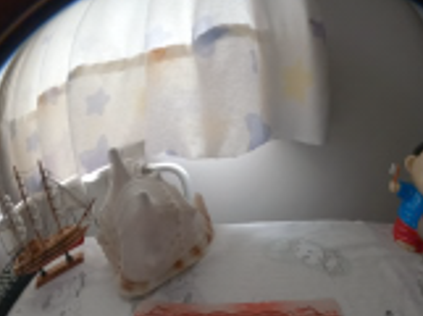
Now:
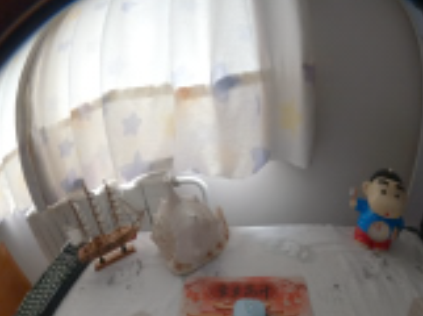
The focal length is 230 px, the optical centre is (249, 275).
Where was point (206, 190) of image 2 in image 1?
[186, 179]
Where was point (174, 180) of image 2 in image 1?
[145, 168]
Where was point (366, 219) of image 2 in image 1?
[413, 210]
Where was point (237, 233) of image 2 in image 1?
[226, 231]
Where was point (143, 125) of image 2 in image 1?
[111, 103]
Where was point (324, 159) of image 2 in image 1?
[342, 137]
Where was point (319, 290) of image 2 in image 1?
out of view
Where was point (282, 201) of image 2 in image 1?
[289, 193]
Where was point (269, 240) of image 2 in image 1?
[275, 242]
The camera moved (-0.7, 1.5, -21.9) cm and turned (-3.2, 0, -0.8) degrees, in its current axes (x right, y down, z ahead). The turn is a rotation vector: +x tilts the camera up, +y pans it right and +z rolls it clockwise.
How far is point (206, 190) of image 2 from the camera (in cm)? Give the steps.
Same point in image 1: (186, 179)
Lens distortion: too large to triangulate
Depth ≈ 74.9 cm
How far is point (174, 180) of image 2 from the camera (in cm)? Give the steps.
Same point in image 1: (145, 168)
Lens distortion: too large to triangulate
Depth ≈ 70.4 cm
